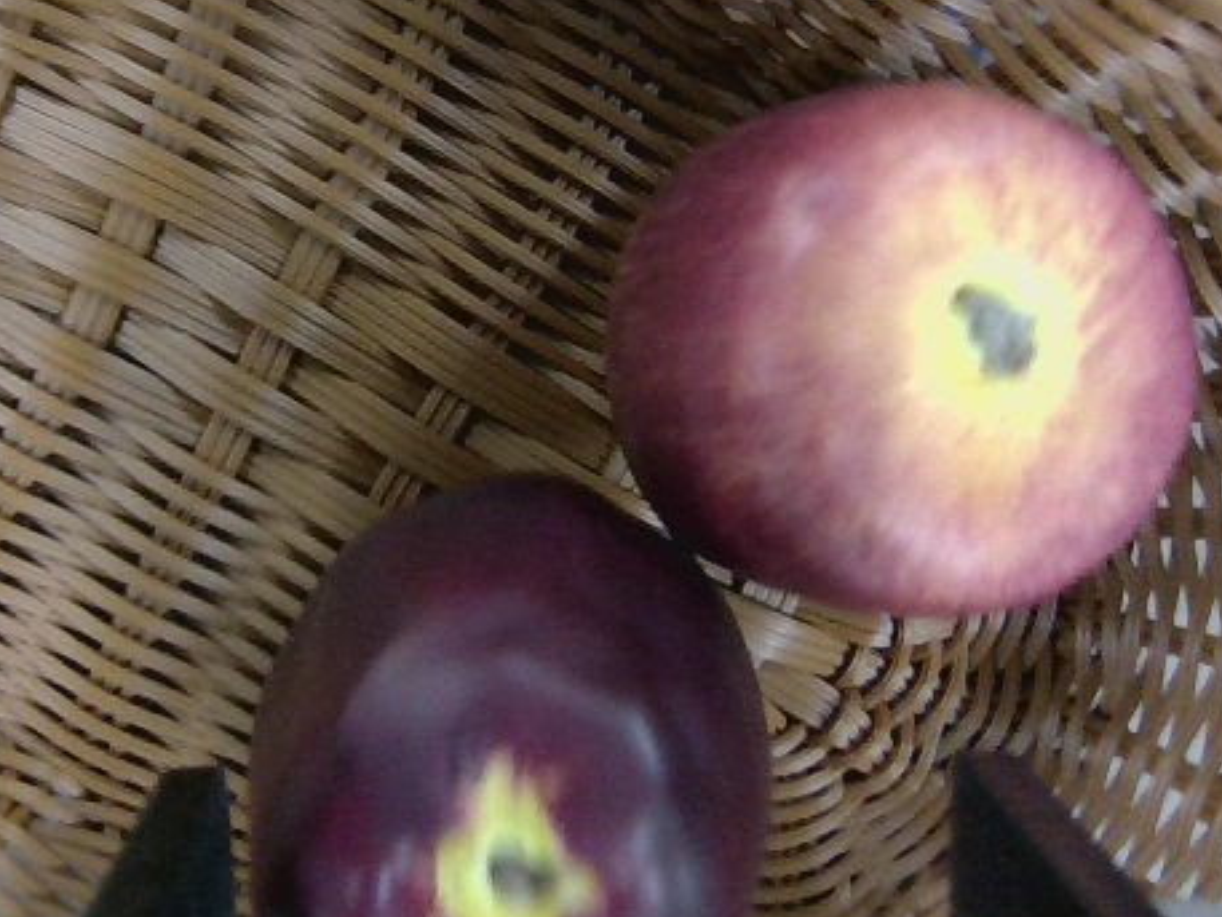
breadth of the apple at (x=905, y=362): 7.5 centimeters
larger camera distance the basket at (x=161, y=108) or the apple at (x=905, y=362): the basket
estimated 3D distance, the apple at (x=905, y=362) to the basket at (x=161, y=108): 13.0 centimeters
